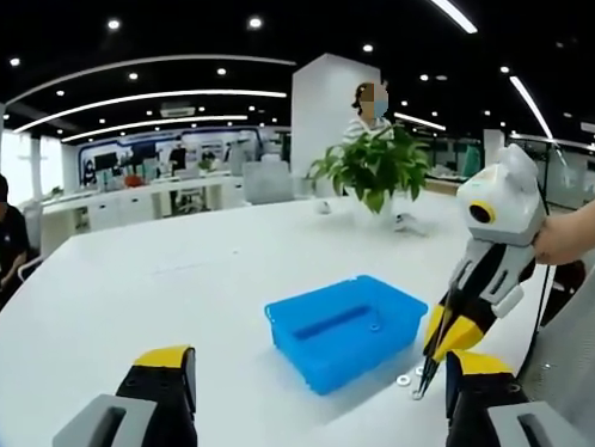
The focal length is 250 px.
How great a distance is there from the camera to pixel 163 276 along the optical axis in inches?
18.66

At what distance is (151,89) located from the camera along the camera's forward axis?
11.752ft

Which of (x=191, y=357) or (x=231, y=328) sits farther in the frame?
(x=231, y=328)

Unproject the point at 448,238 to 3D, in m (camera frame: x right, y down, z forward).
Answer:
(0.457, 0.044, 0.670)

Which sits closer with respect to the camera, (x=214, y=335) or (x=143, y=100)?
(x=214, y=335)

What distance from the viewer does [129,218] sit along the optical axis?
6.840 ft

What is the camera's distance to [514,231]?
153 millimetres

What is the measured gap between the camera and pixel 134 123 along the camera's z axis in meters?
4.24

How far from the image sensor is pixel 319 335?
303 mm

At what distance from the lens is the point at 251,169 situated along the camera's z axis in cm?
221.8

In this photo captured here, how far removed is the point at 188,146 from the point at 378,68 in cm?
382.1

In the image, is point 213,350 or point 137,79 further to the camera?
point 137,79

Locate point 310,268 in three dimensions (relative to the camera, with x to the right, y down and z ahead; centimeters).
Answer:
(2.5, 9.2, 51.4)

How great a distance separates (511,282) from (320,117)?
118.64 inches

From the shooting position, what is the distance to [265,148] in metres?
4.85

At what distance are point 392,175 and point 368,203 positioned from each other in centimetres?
11.2

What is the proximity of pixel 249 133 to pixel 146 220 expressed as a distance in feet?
10.94

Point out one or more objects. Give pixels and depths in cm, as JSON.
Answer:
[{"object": "washer", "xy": [404, 379], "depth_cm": 21.6}, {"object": "counter", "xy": [166, 291], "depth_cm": 41.8}, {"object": "container", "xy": [294, 313], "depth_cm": 30.5}]
